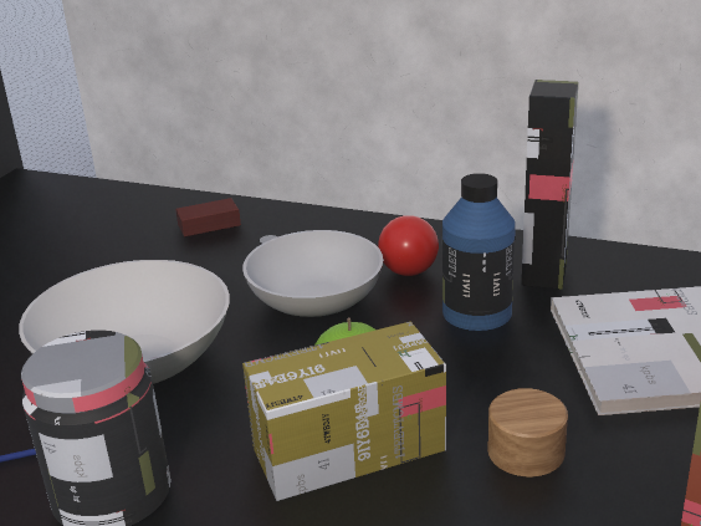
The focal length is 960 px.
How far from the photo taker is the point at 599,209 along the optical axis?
1120 millimetres

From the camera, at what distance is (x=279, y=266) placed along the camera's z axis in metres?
0.90

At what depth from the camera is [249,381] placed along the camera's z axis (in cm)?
65.0

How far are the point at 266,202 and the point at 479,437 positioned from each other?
0.46 m

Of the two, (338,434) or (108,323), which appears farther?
(108,323)

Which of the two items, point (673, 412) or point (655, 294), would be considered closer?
point (673, 412)

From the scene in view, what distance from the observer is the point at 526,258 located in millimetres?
864

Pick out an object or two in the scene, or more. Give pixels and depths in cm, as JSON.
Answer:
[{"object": "ball", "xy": [408, 245], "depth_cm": 87.1}, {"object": "bottle", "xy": [477, 258], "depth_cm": 78.3}, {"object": "box", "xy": [548, 182], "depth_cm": 82.3}, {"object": "block", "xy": [208, 216], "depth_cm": 99.9}]

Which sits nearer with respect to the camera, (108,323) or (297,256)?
(108,323)

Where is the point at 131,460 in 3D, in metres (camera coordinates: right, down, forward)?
(-0.138, 0.124, 0.609)

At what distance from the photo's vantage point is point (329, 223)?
3.323 ft

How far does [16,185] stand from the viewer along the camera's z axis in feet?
3.73

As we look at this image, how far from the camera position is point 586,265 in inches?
35.69

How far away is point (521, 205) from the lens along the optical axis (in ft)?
3.79

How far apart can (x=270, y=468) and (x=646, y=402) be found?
0.28 metres

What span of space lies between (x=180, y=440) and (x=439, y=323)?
0.25m

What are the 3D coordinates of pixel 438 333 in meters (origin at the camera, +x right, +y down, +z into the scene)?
(0.075, 0.061, 0.817)

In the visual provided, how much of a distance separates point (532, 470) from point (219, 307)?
29.9cm
